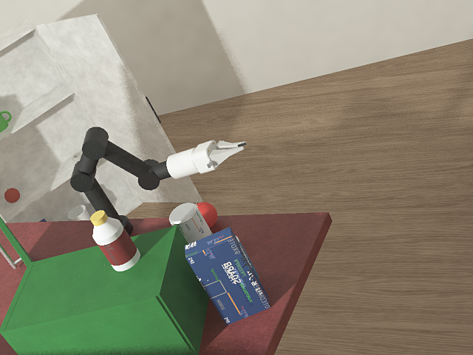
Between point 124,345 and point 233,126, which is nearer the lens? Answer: Point 124,345
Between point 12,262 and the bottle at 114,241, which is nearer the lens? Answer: The bottle at 114,241
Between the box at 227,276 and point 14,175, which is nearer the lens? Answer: The box at 227,276
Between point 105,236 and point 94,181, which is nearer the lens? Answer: Point 105,236
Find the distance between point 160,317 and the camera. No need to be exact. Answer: Around 1.5 metres
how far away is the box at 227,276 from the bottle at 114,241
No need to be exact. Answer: Around 0.2 metres
